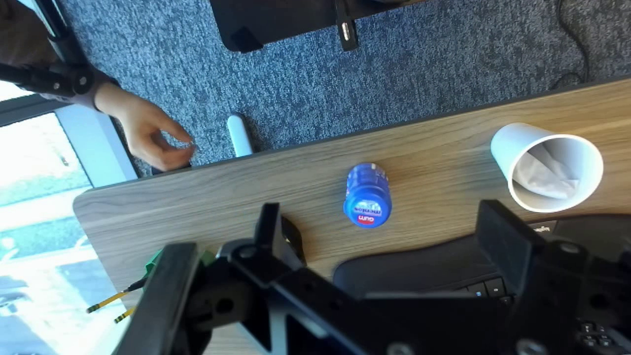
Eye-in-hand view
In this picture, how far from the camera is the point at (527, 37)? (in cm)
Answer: 106.2
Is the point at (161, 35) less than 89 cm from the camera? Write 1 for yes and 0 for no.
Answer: 0
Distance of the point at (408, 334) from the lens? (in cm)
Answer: 7.3
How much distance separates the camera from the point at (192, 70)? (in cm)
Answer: 125.3
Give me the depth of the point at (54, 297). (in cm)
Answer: 180.9
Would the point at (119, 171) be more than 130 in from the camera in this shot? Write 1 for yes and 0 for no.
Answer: 0
